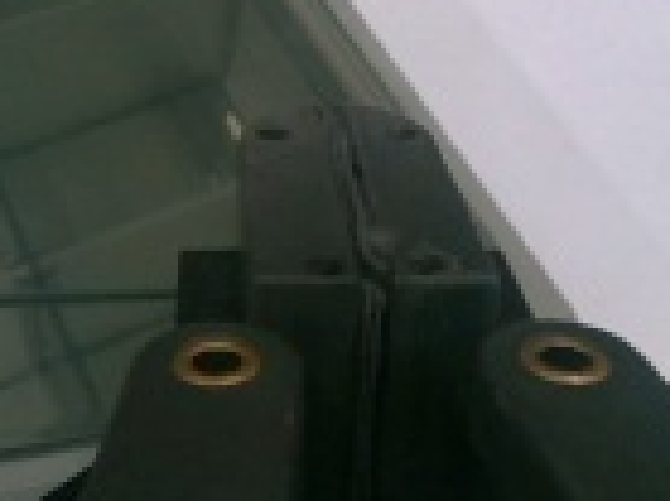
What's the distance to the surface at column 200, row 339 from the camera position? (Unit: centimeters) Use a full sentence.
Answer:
The estimated depth of the surface at column 200, row 339 from the camera is 7.4 centimeters.
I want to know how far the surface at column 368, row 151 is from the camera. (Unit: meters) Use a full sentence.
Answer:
The surface at column 368, row 151 has a depth from the camera of 0.098 meters.
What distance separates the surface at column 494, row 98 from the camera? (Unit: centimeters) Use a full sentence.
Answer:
Measured from the camera, the surface at column 494, row 98 is 25.5 centimeters away.
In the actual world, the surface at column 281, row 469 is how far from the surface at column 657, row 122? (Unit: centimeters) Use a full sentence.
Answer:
The surface at column 281, row 469 and the surface at column 657, row 122 are 21.8 centimeters apart.
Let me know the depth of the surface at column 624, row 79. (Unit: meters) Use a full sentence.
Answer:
From the lens, the surface at column 624, row 79 is about 0.266 meters away.
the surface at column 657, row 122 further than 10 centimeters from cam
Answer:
yes
